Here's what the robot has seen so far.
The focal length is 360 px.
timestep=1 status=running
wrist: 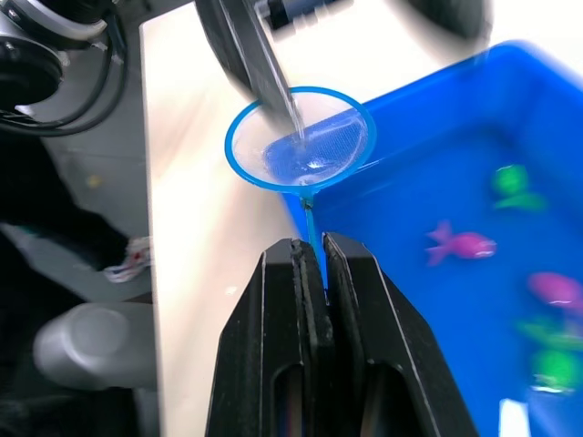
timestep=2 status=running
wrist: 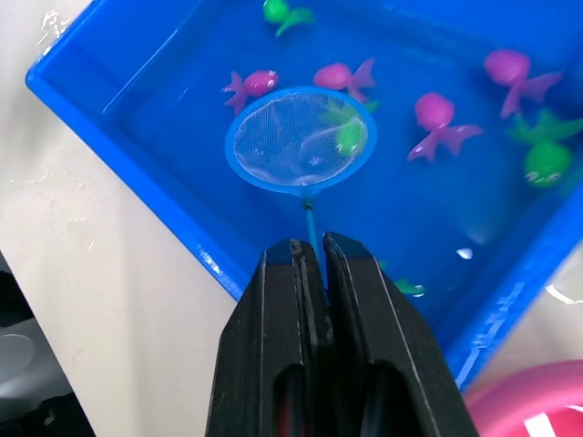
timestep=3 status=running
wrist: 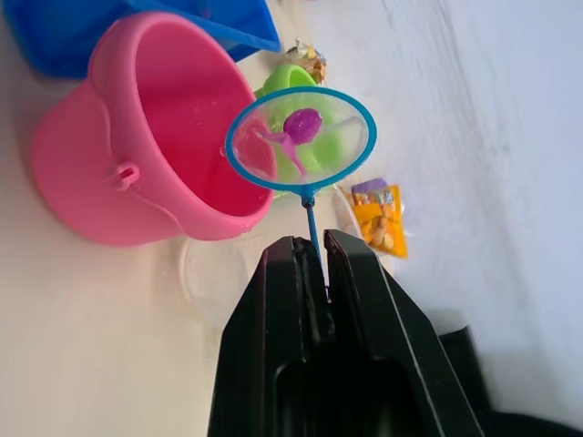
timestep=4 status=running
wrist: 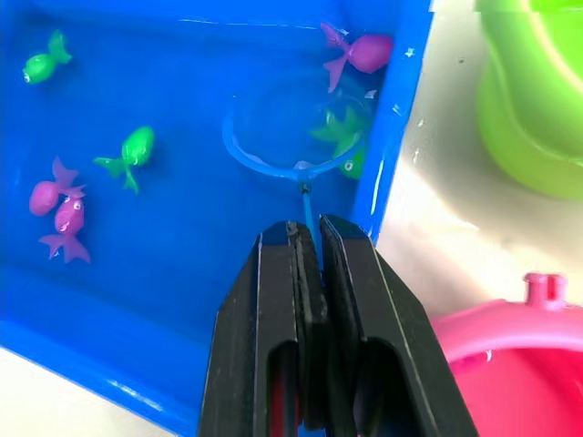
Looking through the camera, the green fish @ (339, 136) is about 7.1 inches away.
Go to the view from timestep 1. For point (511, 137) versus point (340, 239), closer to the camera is point (340, 239).
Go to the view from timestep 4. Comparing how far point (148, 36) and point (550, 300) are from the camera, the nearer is point (550, 300).
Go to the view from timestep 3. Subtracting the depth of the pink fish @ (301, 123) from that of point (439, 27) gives 18.8 inches.
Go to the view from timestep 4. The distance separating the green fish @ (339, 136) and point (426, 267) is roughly 3.1 inches.
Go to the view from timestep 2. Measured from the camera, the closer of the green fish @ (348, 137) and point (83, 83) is the green fish @ (348, 137).
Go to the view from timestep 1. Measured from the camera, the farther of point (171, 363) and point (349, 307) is point (171, 363).
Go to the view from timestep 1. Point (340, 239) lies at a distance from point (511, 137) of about 9.3 inches.
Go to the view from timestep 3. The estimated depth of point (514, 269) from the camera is 29.1 inches.
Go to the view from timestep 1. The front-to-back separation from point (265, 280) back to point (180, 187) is 11.7 inches.
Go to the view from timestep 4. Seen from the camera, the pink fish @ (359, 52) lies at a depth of 6.8 inches.
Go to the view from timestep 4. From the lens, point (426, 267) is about 7.0 inches away.
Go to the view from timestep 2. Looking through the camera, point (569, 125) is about 6.6 inches away.
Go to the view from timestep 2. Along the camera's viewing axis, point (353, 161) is 6.6 inches out.
